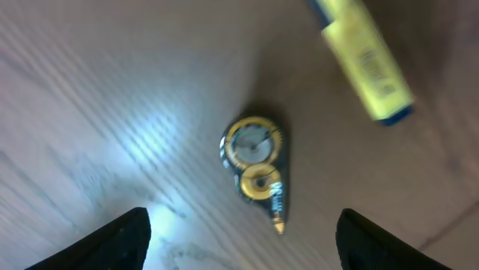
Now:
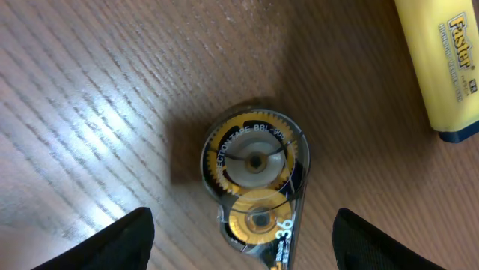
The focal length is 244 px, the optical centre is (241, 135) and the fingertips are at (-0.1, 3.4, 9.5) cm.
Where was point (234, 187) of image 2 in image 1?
[243, 164]
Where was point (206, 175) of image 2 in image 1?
[227, 157]
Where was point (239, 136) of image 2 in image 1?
[241, 132]
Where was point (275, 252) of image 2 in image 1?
[271, 204]
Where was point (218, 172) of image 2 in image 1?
[232, 155]
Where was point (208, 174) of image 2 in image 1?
[227, 157]
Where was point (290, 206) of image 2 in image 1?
[279, 172]
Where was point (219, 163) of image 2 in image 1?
[232, 149]
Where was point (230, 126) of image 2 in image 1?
[236, 127]
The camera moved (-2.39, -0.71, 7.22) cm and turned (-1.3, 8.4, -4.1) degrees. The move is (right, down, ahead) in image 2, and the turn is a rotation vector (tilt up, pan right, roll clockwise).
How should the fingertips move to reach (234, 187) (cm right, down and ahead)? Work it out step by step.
In image 1: (243, 164)
Lens distortion: small
With the camera's turn undone = (243, 164) rotated by (1.3, -8.4, 4.1) degrees = (205, 157)
Parallax in y = 157 - 187 = -30 px
Pixels from centre = 157 - 135 = 22 px
Depth = (focal length * move down - pixels from centre * move ahead) / parallax = (244 * (-0.71) - 22 * 7.22) / (-30) = (-173.24 - 158.84) / (-30) = -332.08 / (-30) = 11.1 cm
Right of the camera = (x - centre x) * depth / focal length = (234 - 241) * 11.1 / 244 = -0.3 cm
Down from the camera = (y - centre y) * depth / focal length = (187 - 135) * 11.1 / 244 = 2.4 cm
Offset = (right, down, depth) - fingertips = (-0.3, 2.4, 11.1) - (-0.1, 3.4, 9.5) = (-0.2, -1.0, 1.6) cm
Between the fingers? no
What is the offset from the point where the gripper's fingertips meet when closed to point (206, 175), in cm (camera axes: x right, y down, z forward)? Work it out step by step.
In image 1: (227, 157)
Lens distortion: small
With the camera's turn undone = (227, 157) rotated by (1.3, -8.4, 4.1) degrees = (189, 149)
Parallax in y = 149 - 175 = -26 px
Pixels from centre = 149 - 135 = 14 px
Depth = (focal length * move down - pixels from centre * move ahead) / parallax = (244 * (-0.71) - 14 * 7.22) / (-26) = (-173.24 - 101.08) / (-26) = -274.32 / (-26) = 10.6 cm
Right of the camera = (x - centre x) * depth / focal length = (206 - 241) * 10.6 / 244 = -1.5 cm
Down from the camera = (y - centre y) * depth / focal length = (175 - 135) * 10.6 / 244 = 1.7 cm
Offset = (right, down, depth) - fingertips = (-1.5, 1.7, 10.6) - (-0.1, 3.4, 9.5) = (-1.4, -1.7, 1.1) cm
Between the fingers? no
